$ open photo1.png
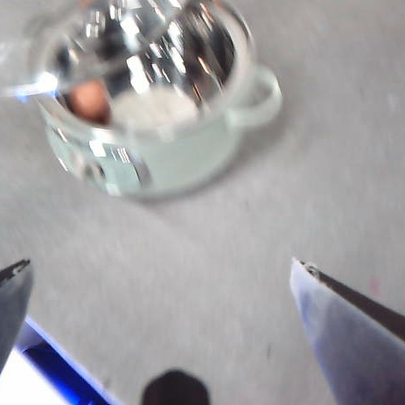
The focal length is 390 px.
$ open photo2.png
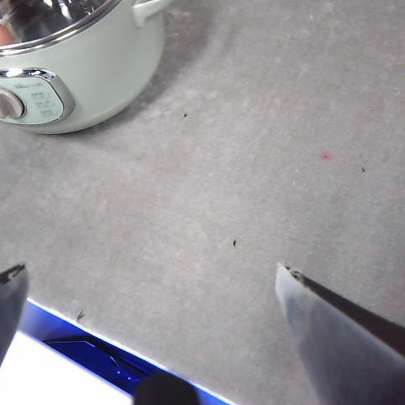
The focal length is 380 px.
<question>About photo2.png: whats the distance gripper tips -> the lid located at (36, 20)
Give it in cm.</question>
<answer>43.1</answer>
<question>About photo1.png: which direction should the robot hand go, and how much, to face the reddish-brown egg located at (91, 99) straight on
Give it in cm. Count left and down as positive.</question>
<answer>9.0, -0.9</answer>
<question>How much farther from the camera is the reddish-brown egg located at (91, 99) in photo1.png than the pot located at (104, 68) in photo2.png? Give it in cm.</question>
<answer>8.5</answer>
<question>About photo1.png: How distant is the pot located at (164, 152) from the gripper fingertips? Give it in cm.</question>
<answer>25.5</answer>
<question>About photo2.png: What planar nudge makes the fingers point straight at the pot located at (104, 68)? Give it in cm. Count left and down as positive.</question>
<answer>5.4, -5.9</answer>
